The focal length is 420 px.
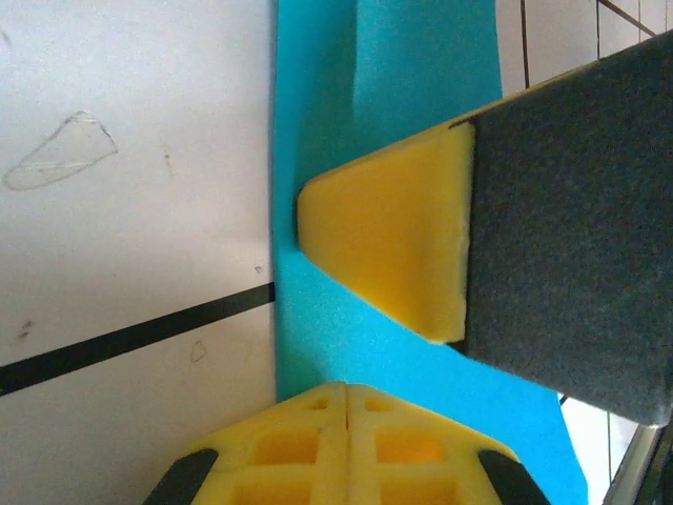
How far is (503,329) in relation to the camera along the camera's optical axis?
61 millimetres

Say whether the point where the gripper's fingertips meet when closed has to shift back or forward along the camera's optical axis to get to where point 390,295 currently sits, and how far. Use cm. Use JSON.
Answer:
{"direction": "back", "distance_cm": 2.4}

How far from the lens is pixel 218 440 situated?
68 mm

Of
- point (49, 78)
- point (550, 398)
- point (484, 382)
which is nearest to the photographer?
point (49, 78)

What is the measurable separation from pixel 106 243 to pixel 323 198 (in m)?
0.038

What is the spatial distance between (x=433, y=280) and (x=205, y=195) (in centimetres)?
4.3

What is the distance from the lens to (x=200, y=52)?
73 millimetres

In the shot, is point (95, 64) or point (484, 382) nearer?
point (95, 64)

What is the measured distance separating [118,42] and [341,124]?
0.048 meters

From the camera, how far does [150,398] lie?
0.069 meters

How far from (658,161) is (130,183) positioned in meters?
0.074

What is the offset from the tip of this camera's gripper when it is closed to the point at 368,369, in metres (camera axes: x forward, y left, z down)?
(0.010, -0.007, -0.006)

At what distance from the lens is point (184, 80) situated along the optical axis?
71mm

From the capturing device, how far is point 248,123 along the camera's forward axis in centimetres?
8.0

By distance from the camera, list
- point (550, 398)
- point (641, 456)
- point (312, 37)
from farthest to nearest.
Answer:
point (641, 456) > point (550, 398) > point (312, 37)

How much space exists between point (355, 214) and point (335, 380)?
44 mm

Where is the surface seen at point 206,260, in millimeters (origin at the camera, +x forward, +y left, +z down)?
(75, 23, 1)

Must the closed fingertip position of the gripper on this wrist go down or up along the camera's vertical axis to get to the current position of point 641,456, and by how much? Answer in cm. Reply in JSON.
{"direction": "down", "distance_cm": 12.5}

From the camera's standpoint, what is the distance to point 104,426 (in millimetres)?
65

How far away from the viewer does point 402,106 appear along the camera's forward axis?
0.367 ft

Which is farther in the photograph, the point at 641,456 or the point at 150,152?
the point at 641,456

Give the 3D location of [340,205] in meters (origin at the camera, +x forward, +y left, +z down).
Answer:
(0.076, -0.001, -0.009)

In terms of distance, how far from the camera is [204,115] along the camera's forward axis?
2.92 inches

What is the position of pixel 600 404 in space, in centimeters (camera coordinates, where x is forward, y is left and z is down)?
(5.9, -3.8, 2.2)

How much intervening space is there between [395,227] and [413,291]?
1.1cm

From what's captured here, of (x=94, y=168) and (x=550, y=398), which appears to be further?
(x=550, y=398)

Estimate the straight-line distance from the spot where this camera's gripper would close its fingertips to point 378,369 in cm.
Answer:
1.6
